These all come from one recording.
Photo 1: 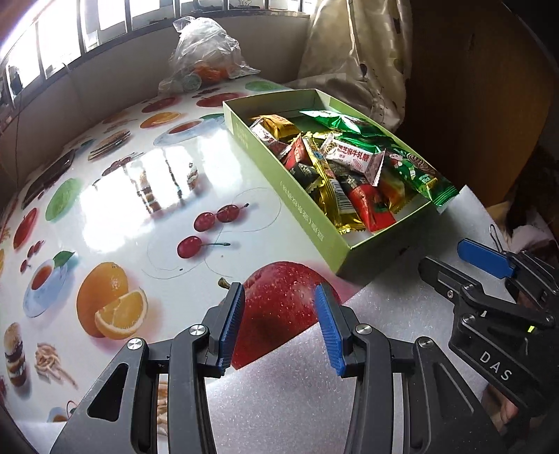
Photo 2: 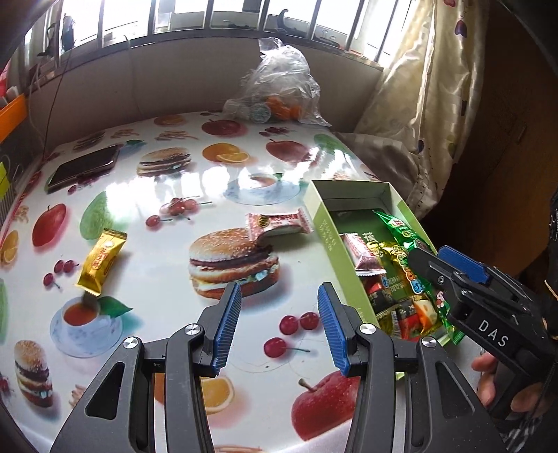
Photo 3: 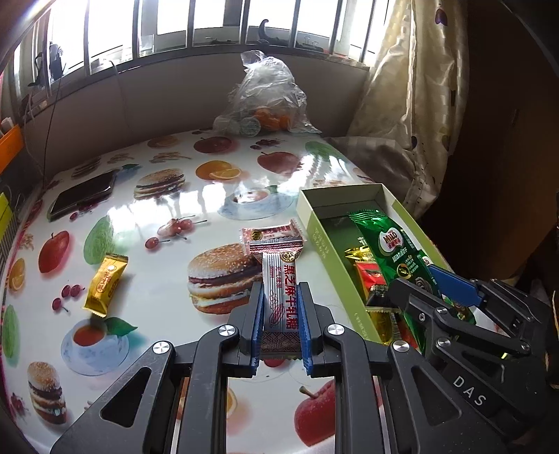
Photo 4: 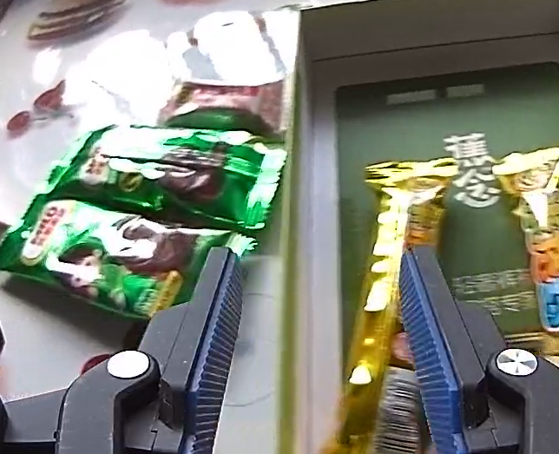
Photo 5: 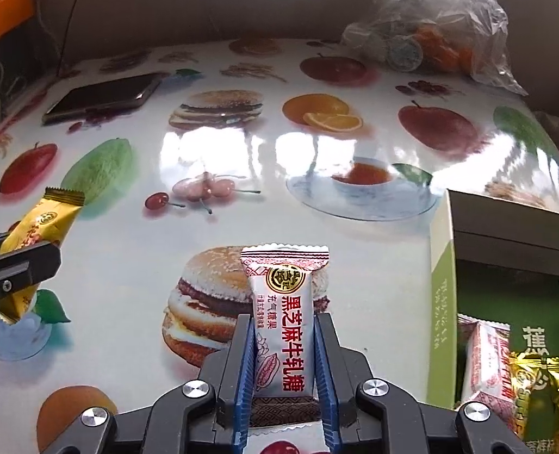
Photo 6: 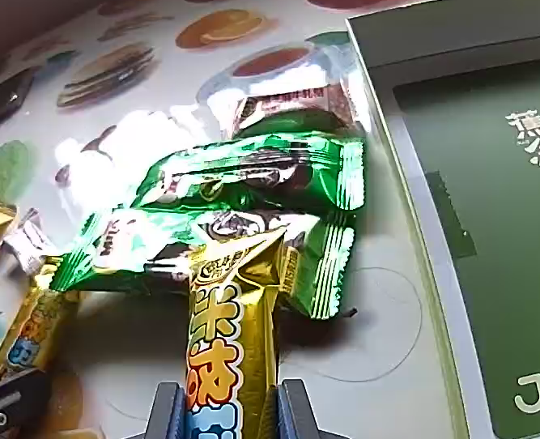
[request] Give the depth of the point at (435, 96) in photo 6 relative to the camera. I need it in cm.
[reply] 24.4 centimetres
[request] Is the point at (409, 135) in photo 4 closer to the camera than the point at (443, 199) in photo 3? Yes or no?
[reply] yes
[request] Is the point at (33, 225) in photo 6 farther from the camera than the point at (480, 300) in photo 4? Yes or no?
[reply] yes
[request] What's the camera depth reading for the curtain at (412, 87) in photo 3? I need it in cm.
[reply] 41.8 centimetres
